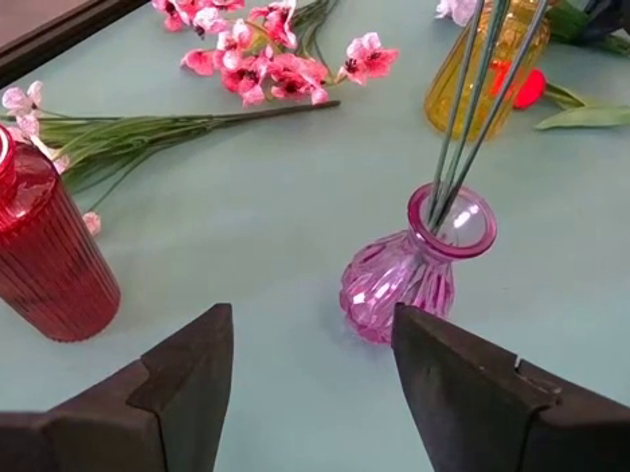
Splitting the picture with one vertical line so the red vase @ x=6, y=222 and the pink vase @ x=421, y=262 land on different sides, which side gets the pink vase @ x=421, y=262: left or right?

Right

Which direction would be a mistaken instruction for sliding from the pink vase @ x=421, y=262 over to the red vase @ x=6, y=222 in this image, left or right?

Right

